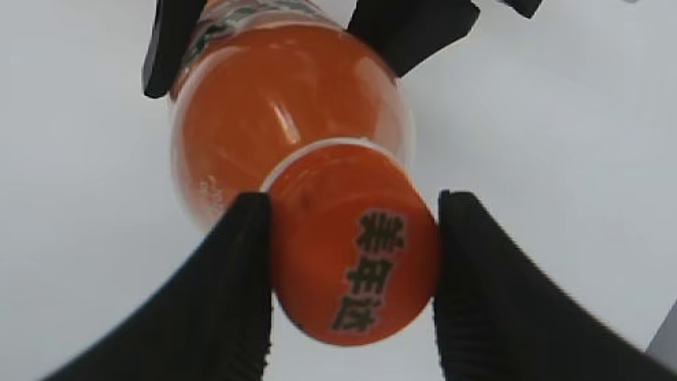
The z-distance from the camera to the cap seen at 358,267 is 10.8 centimeters.
